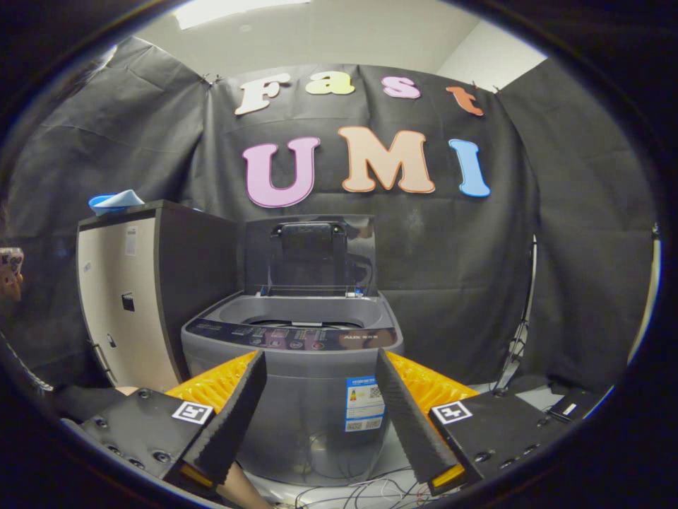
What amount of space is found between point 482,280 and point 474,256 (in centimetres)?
12.1

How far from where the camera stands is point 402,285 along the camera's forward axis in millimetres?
823

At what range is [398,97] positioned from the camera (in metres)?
0.825

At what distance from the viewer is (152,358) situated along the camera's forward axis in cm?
33.1

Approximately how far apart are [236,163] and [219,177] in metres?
0.098

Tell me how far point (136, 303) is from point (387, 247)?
2.559 feet

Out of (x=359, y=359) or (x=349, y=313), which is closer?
(x=359, y=359)

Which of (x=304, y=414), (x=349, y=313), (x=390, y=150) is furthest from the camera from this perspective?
(x=390, y=150)

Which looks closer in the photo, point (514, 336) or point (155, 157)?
point (155, 157)

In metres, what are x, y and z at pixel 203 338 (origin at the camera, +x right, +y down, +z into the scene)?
(-0.227, 0.160, 0.318)

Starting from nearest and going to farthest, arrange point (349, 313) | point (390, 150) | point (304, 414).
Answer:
point (304, 414) < point (349, 313) < point (390, 150)

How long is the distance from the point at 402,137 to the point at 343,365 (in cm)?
92.9

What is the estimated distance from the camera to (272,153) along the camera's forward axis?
0.828 metres

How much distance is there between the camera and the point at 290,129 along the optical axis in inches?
32.65

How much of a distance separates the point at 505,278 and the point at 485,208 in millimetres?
354

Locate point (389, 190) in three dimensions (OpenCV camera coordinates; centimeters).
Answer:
(18.7, -27.1, 81.3)

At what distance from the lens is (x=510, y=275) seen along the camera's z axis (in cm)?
81.5

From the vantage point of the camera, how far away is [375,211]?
81.6cm

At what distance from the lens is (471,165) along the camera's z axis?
2.673ft

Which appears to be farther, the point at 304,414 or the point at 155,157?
the point at 155,157

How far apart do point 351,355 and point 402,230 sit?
2.052 feet

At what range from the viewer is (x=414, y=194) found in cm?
81.4

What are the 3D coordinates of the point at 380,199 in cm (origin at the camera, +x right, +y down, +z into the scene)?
(15.1, -22.9, 81.4)
